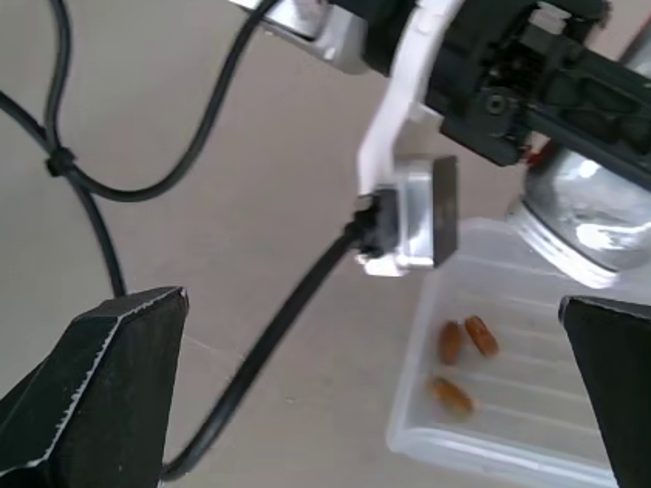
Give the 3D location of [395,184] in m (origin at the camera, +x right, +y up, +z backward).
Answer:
(0.022, 0.018, -0.189)

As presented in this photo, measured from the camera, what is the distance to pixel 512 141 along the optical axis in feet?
0.617

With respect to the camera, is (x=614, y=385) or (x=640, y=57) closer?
(x=614, y=385)

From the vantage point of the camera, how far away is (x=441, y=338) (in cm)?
28.2

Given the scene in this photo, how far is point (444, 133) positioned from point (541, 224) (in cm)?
4.5

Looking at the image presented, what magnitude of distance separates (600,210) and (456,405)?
0.113 m

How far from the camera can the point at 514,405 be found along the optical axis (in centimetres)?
26.1

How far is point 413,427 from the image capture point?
25.8 centimetres

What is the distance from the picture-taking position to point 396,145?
7.51 inches

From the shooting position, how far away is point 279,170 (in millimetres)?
343

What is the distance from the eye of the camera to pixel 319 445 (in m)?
0.256

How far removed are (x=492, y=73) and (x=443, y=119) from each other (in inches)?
0.81

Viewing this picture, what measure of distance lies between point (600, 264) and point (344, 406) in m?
0.124

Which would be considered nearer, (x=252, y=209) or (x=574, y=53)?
(x=574, y=53)

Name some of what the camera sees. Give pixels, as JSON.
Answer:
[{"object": "box", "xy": [543, 388]}]

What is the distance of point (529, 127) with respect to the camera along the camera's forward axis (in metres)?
0.184

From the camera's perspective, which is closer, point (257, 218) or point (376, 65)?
point (376, 65)

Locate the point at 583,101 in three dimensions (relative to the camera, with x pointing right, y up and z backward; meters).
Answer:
(0.073, 0.040, -0.172)
